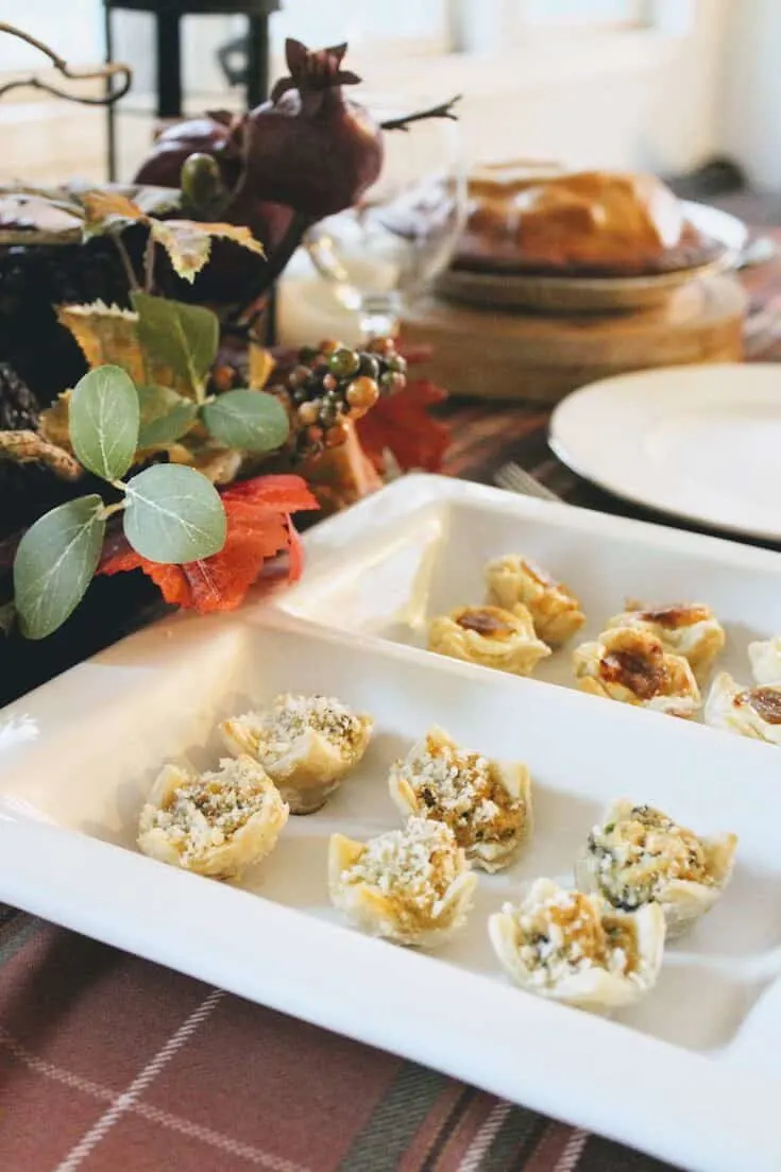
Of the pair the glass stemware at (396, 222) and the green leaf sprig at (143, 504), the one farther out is the glass stemware.
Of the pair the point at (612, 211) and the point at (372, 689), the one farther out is the point at (612, 211).
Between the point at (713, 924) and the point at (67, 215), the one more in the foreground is the point at (713, 924).
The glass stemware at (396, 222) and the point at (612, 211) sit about 19.2 centimeters from each other.
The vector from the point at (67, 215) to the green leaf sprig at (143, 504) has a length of 17.2 centimeters.
